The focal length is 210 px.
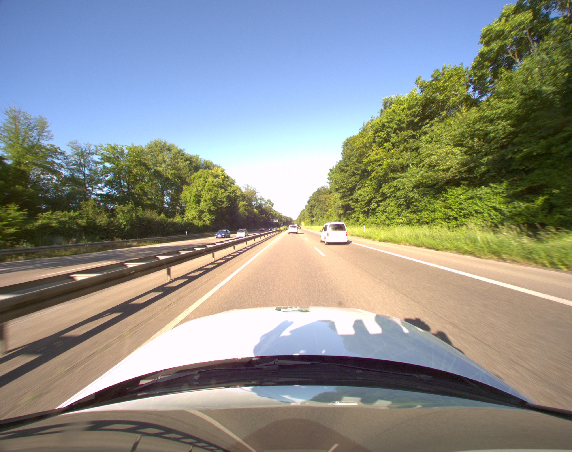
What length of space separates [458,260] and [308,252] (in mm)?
6949

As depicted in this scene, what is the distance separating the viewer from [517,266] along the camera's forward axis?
7411 mm

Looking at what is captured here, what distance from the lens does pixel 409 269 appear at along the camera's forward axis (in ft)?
23.7

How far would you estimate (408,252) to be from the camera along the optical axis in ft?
37.5

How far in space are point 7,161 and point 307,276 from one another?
140ft

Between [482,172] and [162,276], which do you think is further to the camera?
[482,172]

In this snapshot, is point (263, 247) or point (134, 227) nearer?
point (263, 247)

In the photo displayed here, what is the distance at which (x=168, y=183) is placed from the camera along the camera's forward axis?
6170cm

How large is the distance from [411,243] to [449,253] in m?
3.78

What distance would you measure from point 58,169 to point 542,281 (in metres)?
62.1

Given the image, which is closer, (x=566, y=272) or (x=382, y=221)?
(x=566, y=272)

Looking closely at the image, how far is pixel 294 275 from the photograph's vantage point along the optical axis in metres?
6.65

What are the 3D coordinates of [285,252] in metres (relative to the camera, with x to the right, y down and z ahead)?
(-0.25, 1.61, 12.76)

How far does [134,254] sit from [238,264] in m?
11.9

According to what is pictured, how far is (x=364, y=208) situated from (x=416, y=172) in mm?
11014

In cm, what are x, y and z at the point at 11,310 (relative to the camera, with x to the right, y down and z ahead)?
(-368, 112, 284)

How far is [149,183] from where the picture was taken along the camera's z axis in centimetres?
5718

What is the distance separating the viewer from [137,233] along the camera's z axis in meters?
26.0

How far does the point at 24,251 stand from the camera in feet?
45.8

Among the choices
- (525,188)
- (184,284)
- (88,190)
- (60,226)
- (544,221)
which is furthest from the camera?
(88,190)

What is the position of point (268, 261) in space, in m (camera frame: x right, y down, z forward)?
(-0.97, 1.60, 9.38)

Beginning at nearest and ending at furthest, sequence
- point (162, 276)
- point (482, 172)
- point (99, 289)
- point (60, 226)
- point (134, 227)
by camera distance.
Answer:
1. point (99, 289)
2. point (162, 276)
3. point (482, 172)
4. point (60, 226)
5. point (134, 227)

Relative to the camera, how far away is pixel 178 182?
6756 cm
